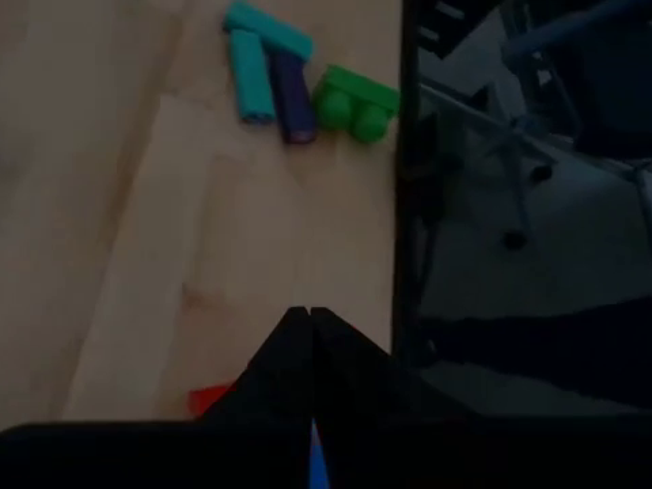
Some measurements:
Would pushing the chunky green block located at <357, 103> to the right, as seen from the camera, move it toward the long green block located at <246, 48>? no
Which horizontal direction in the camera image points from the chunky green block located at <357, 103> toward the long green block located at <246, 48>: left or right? left
